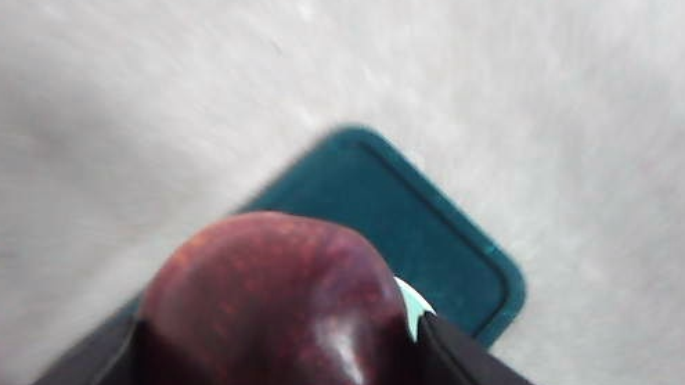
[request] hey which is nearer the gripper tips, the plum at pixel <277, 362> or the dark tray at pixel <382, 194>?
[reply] plum
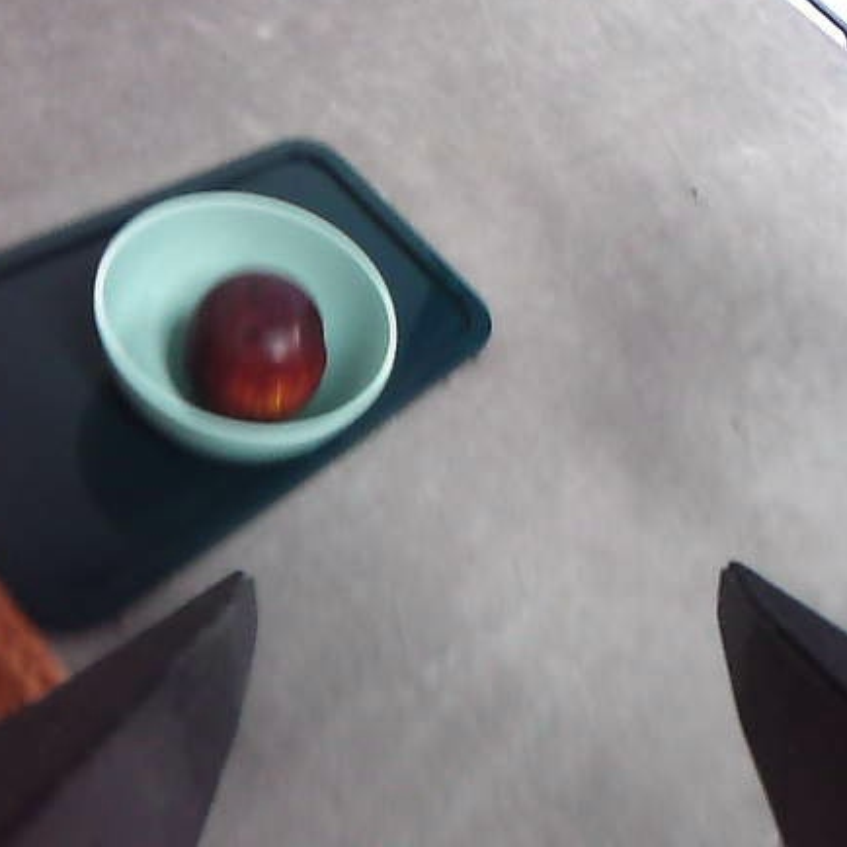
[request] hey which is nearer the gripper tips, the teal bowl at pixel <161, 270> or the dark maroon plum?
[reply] dark maroon plum
